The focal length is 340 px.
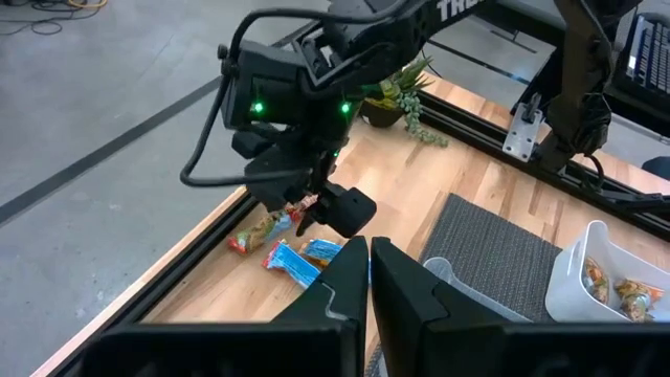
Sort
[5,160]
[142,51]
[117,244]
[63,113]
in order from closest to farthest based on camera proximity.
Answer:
[117,244] < [5,160] < [63,113] < [142,51]

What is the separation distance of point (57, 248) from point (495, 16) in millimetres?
1639

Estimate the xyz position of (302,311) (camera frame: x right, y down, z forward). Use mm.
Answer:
(-6, 22, 61)

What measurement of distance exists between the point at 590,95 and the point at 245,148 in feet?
1.565

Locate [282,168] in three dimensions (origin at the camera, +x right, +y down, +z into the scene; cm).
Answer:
(-5.4, -2.3, 32.9)

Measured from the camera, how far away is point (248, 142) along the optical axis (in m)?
0.383

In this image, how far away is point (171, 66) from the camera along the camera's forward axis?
2.041 meters

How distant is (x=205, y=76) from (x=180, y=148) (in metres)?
0.603

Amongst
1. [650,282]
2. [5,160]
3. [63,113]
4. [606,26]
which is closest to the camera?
[606,26]

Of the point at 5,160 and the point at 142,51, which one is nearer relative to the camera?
the point at 5,160

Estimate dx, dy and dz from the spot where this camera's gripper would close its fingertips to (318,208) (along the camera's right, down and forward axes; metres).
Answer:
(-0.032, 0.001, 0.279)

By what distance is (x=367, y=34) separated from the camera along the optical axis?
0.276m

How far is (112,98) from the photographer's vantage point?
180.1 centimetres

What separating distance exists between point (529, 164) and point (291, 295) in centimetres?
48.5

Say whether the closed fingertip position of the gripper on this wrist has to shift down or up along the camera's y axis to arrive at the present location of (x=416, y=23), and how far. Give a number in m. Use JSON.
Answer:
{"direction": "up", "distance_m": 0.159}

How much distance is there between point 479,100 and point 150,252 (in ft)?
4.118

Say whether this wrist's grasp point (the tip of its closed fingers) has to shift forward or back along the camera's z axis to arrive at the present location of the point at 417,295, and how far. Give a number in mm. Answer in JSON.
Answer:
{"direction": "back", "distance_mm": 42}

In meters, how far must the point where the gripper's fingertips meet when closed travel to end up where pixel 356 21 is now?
0.229

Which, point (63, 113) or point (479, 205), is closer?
point (479, 205)

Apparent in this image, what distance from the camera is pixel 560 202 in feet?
1.929

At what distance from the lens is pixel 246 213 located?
47.7 cm

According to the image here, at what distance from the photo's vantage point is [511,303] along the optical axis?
0.454m

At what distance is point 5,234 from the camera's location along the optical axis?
1.270 meters

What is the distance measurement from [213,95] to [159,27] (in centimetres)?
84.3

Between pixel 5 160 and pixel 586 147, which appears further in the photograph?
pixel 5 160

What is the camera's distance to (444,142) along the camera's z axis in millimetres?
633

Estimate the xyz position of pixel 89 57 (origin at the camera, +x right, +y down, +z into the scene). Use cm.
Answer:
(-147.6, -80.0, 199.3)
